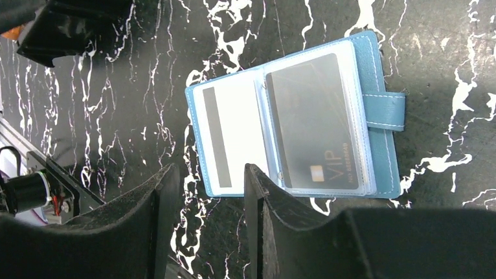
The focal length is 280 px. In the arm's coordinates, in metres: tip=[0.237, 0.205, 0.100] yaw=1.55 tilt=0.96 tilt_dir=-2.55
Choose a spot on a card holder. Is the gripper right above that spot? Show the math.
Card holder: pixel (299, 124)
Going straight down, the gripper lands at: (276, 149)
Error right in the picture: about 0.019 m
Error up in the picture: about 0.019 m
Picture right, in the arm's axes = (cos(yaw), sin(yaw)) = (cos(1.55), sin(1.55)) = (0.021, 1.000)
Picture up, in the arm's axes = (-sin(yaw), cos(yaw)) = (-1.000, 0.021)
Move = error right * picture right + error up * picture up = 0.019 * (0.021, 1.000) + 0.019 * (-1.000, 0.021) = (-0.019, 0.019) m
New position = tip + move = (0.237, 0.205) + (-0.019, 0.019) = (0.218, 0.224) m
Length of the move = sqrt((-0.019)^2 + 0.019^2) = 0.027 m
Lined up (within 0.02 m)? 0.027 >= 0.02, so no
